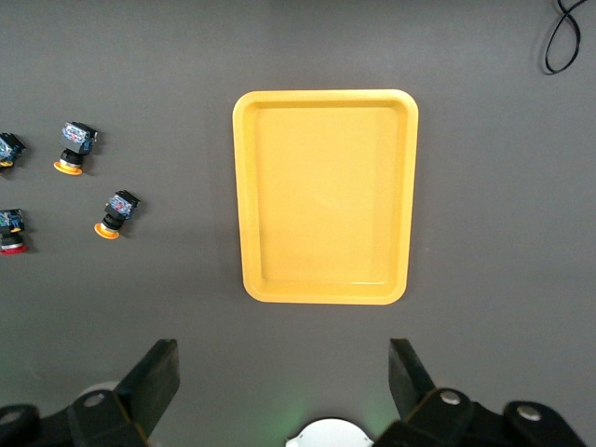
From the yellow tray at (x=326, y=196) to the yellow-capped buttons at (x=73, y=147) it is forty-one centimetres.
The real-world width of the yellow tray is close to twenty-seven centimetres.
